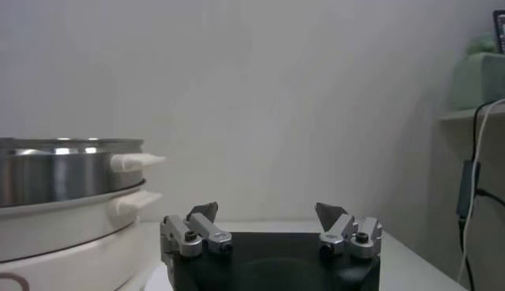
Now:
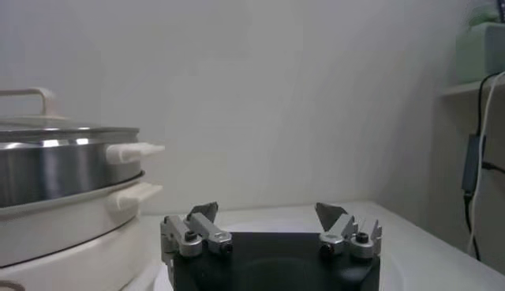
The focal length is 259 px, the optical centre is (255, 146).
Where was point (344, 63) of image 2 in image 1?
[344, 85]
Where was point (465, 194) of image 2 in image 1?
[460, 220]
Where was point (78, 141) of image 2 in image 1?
[87, 150]
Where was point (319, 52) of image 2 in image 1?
[321, 73]
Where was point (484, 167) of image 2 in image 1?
[478, 193]
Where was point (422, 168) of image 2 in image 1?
[419, 191]
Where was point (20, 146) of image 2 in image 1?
[35, 153]
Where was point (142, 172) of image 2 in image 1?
[144, 181]
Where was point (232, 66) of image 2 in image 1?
[237, 83]
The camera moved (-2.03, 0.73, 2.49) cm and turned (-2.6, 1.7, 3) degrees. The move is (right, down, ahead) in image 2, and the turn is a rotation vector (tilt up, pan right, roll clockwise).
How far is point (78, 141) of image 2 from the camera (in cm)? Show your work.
In image 1: (87, 150)
Lens distortion: small
Without the rotation = (87, 150) rotated by (2.6, -1.7, -3) degrees = (76, 147)
Parallax in y = 147 - 141 = 6 px, too small to triangulate
Estimated depth ~ 30.1 cm
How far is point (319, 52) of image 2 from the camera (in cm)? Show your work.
In image 1: (321, 73)
Lens distortion: small
Without the rotation = (321, 73) rotated by (2.6, -1.7, -3) degrees = (310, 57)
Parallax in x = 310 - 319 = -9 px, too small to triangulate
Estimated depth ~ 67.4 cm
